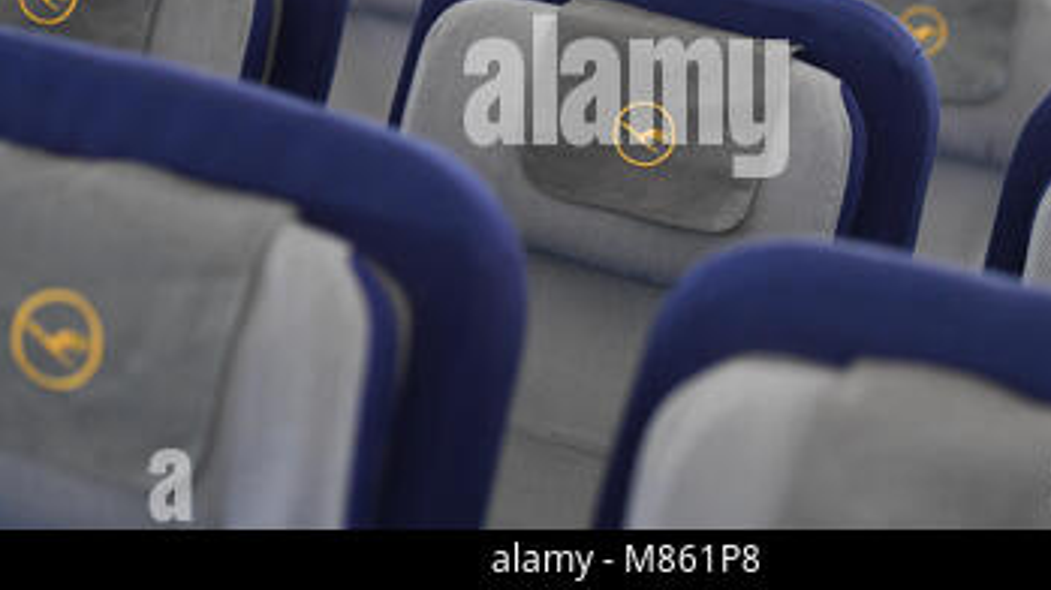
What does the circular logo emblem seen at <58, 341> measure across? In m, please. I'd estimate 0.057 metres.
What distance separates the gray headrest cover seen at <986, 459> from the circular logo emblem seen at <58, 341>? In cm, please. roughly 54.5 centimetres
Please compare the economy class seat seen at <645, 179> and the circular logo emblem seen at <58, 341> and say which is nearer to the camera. The closer one is the circular logo emblem.
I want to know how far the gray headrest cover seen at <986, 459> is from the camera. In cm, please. It's 145.0 centimetres away.
